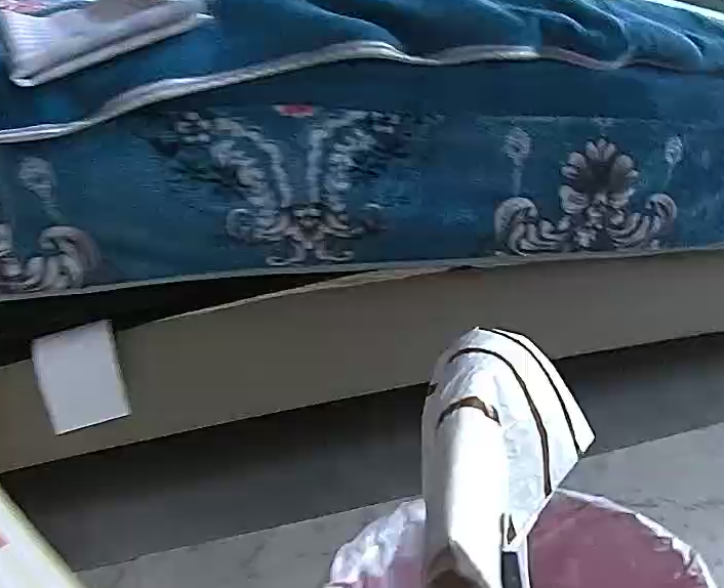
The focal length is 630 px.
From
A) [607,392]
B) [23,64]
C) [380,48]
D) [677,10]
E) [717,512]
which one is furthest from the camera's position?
[607,392]

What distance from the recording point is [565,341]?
0.761 m

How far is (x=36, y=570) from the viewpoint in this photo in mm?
234

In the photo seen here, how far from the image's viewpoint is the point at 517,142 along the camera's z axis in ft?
1.823

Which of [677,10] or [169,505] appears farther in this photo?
[169,505]

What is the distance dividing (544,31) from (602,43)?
6.0cm

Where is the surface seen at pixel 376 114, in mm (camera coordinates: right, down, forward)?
(8, -150, 511)

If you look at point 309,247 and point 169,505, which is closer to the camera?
point 309,247

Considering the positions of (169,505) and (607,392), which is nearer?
(169,505)

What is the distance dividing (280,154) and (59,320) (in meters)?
0.248

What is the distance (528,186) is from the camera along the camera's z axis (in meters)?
0.584

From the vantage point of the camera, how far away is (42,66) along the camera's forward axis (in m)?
0.389

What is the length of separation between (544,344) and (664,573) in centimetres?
41.7

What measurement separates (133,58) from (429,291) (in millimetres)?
378

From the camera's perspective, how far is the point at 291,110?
1.609 feet

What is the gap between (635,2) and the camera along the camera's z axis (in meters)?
0.564

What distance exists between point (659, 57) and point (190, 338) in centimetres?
52.6

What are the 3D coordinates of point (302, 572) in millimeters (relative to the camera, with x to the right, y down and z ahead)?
(-74, 304, 654)

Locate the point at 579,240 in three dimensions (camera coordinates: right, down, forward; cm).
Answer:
(22.4, -6.2, 63.4)

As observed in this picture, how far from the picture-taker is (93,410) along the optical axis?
1.892 ft

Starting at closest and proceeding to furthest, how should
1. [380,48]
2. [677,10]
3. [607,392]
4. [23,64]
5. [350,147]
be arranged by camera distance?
[23,64], [380,48], [350,147], [677,10], [607,392]

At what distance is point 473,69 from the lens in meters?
0.509

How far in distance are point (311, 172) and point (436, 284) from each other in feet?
0.664
